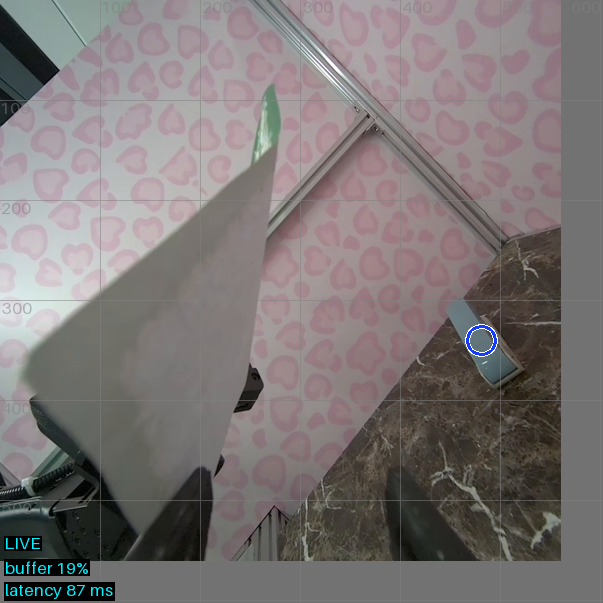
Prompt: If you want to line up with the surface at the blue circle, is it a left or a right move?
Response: right

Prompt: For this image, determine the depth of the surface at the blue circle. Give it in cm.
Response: ~40.2 centimetres

